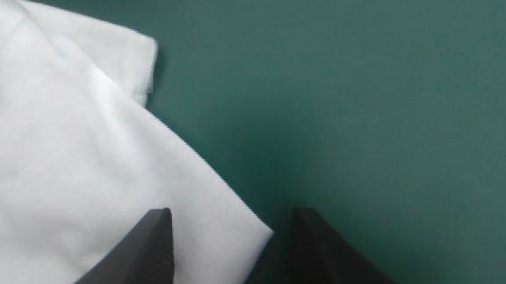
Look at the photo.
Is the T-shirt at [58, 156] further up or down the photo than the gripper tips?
up
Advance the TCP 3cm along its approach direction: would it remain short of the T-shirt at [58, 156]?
no
